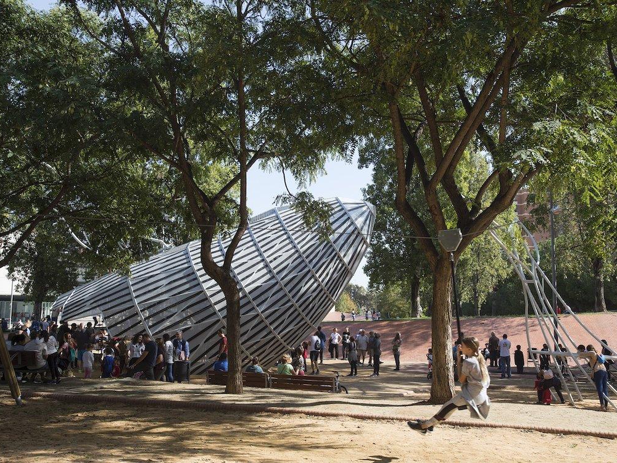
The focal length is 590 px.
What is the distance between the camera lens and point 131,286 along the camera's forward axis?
20576 millimetres

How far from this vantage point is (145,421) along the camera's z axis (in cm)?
1044

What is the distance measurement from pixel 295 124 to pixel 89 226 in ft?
25.1

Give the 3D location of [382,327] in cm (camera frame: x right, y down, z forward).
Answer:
(458, 591, 3635)

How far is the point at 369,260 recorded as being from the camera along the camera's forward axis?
39765mm

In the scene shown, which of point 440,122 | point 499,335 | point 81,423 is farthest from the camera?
point 499,335

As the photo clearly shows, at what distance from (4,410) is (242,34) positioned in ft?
28.9

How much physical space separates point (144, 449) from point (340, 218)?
15.4m

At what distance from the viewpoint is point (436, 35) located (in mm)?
11409

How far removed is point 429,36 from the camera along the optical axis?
11410 millimetres

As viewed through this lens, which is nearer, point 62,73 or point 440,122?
point 62,73

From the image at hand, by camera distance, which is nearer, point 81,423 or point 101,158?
point 81,423

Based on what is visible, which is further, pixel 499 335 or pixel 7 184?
pixel 499 335

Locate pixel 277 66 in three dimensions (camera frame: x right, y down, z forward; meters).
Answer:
(-0.71, -3.78, 13.55)

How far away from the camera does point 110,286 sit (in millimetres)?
21243

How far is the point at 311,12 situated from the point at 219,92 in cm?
286

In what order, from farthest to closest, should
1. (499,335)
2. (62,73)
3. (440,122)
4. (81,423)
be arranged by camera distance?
(499,335)
(440,122)
(62,73)
(81,423)

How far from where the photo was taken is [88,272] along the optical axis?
70.5ft

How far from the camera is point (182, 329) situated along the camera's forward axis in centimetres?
1941

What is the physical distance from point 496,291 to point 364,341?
33.7m

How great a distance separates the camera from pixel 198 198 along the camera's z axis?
16444 mm

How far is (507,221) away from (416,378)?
957 cm

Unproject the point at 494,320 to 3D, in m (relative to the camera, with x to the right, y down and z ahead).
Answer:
(11.10, 5.28, 35.12)
